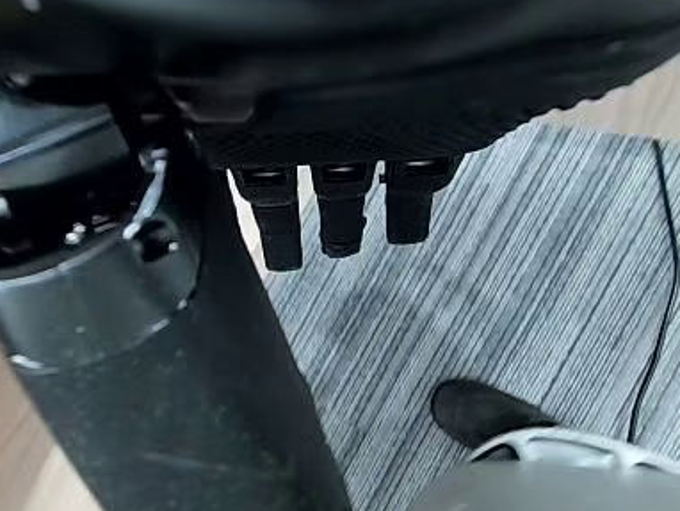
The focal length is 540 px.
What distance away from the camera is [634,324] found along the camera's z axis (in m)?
0.591

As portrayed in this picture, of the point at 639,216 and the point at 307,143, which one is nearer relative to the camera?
the point at 307,143

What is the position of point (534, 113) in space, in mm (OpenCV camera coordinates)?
(23, -17, 69)

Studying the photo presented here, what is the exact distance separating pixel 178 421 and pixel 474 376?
1.886 feet

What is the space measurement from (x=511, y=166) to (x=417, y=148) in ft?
2.041

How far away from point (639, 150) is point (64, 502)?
0.757 metres

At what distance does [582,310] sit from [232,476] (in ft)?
1.944

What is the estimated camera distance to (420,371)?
62.2 centimetres

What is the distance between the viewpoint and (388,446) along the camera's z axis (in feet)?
1.992

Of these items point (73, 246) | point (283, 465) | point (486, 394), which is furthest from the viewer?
point (486, 394)

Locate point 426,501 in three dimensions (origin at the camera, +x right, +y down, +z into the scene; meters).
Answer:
(0.021, 0.060, 0.131)

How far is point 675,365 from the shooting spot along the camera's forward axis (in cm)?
57.4

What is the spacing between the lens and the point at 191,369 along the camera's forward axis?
0.067 meters

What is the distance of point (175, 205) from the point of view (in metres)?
0.064

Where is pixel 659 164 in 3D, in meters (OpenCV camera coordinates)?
(0.332, -0.093, 0.626)

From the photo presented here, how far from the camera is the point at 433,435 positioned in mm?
600

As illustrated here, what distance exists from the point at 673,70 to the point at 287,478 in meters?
0.460

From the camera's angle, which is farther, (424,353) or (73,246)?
(424,353)

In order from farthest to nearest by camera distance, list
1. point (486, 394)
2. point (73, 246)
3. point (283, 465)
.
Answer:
point (486, 394) > point (283, 465) > point (73, 246)

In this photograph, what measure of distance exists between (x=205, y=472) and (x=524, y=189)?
0.629 meters

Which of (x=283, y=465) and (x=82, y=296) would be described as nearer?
(x=82, y=296)

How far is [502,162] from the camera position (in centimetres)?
66.6

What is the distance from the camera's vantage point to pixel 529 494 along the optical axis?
0.374ft
